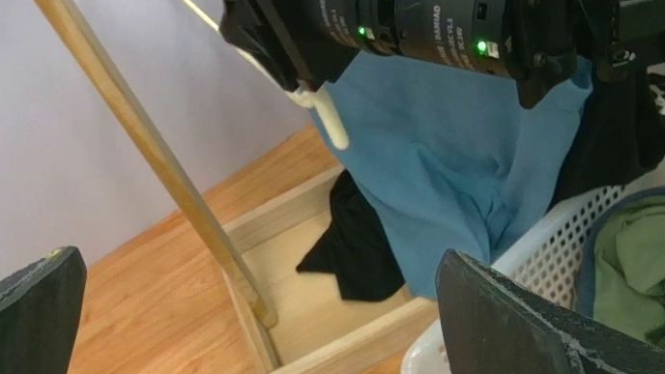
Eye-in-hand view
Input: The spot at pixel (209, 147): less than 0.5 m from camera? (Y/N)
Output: N
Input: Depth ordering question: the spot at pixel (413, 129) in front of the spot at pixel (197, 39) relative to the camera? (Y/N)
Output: Y
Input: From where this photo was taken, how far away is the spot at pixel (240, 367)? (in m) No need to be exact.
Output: Roughly 0.70 m
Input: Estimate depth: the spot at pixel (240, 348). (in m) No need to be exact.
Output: Roughly 0.72 m
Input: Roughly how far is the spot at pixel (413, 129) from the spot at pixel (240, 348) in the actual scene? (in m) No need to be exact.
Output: Roughly 0.32 m
